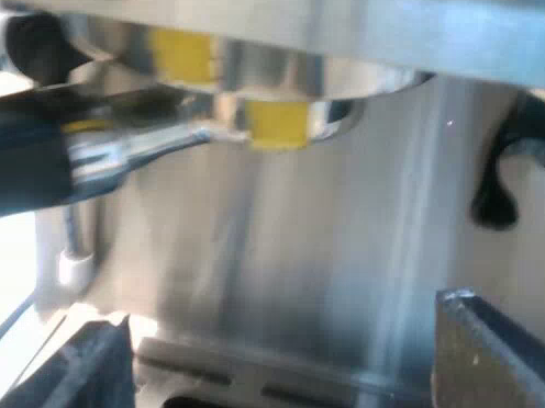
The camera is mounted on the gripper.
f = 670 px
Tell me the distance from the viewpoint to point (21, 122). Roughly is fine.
Estimated at 0.16 m.

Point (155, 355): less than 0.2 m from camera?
No.

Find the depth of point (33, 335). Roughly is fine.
0.29 m from the camera.

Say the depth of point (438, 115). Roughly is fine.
Its depth is about 0.22 m.

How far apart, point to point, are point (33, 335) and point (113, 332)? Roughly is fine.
Just about 0.19 m.

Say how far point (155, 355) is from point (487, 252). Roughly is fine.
About 0.14 m, straight-line.

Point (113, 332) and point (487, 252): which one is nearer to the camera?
Point (113, 332) is closer to the camera.

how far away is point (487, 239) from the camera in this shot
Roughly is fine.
It's roughly 0.24 m from the lens.

